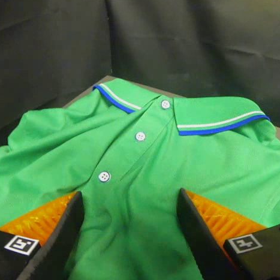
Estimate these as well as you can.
Prompt: Please tell me the depth of point (276, 144) as seen from the camera.
Response: Around 154mm.

Prompt: Find the depth of point (227, 12).
Response: Around 482mm.

Prompt: camera to point (196, 19) longer than camera to point (58, 193)? Answer yes or no.
Response: Yes.

Prompt: Say whether point (13, 155) sits closer to the lens than point (235, 58) does. Answer yes or no.
Response: Yes.

Prompt: How far does point (205, 236) lie from the point of view of this shot?
Response: Around 85mm.

Prompt: Could you tell me how far apart point (235, 58) and point (58, 193) really are?
Response: Around 726mm.

